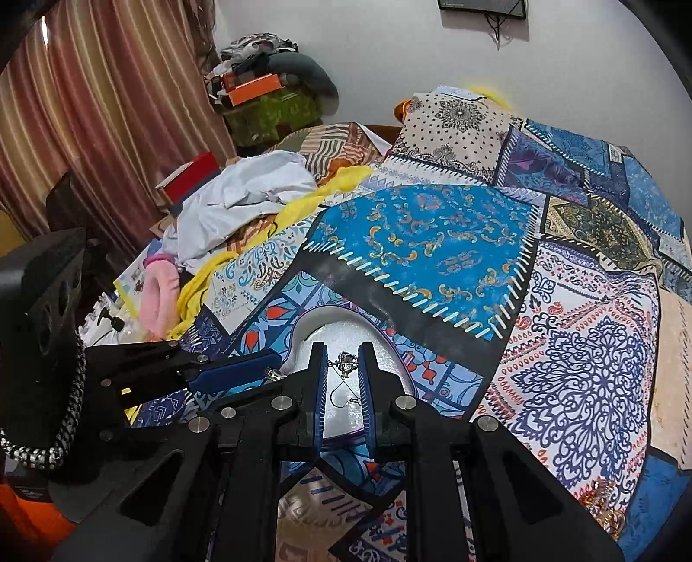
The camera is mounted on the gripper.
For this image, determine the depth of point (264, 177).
29.5 inches
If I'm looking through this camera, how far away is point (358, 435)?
5.5 inches
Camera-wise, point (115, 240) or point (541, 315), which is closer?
point (541, 315)
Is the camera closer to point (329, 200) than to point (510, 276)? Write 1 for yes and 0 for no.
0
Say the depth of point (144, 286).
22.7 inches
